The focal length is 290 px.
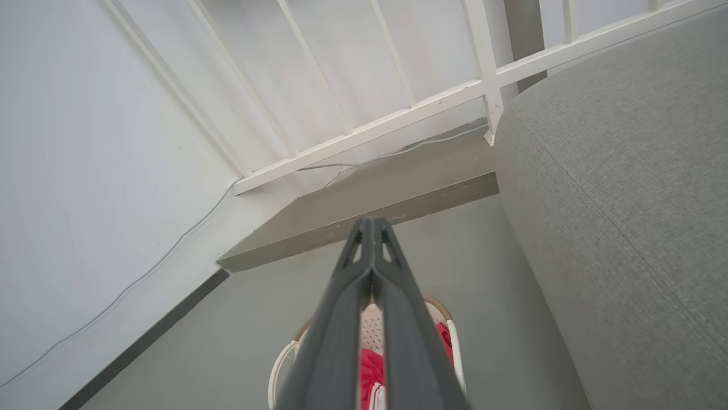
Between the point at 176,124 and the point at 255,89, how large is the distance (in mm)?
266

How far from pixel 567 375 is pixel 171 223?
40.06 inches

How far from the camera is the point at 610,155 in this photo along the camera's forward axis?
0.811 feet

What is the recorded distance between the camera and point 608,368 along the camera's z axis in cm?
21.7

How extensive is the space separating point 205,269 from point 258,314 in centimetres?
31.6

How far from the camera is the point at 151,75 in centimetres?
74.1

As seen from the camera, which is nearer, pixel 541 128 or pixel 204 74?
pixel 541 128

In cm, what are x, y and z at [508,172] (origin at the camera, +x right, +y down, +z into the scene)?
(21.3, -4.8, 41.3)

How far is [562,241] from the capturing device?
0.890ft

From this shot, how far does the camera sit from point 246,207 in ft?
3.25

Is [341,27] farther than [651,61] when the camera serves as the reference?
Yes

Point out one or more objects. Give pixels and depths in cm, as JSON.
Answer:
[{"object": "laundry basket", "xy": [281, 357], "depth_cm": 44.9}]

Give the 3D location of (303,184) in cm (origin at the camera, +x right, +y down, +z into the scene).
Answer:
(-23.2, -8.1, 108.9)

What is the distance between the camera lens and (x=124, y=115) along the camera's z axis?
28.71 inches

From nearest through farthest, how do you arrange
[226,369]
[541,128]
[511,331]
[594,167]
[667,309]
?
[667,309], [594,167], [541,128], [511,331], [226,369]

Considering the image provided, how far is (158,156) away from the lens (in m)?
0.80

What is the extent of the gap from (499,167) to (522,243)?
0.13m

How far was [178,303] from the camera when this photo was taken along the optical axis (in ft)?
3.04
